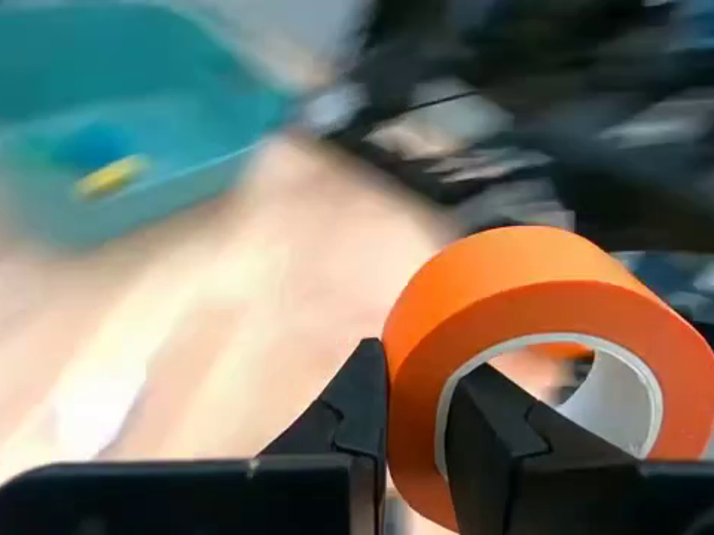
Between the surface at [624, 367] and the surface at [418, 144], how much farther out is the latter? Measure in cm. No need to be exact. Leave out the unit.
61
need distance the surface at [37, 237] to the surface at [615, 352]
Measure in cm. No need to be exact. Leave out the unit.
46
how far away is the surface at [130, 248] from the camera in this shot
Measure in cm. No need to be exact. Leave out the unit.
45
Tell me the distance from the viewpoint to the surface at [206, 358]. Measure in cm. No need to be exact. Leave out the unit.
42
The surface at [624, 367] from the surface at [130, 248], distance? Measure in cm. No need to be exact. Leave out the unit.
44
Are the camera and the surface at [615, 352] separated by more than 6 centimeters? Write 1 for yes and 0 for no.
1
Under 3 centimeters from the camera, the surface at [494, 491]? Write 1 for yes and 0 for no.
0
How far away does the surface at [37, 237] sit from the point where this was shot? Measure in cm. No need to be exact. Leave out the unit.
41
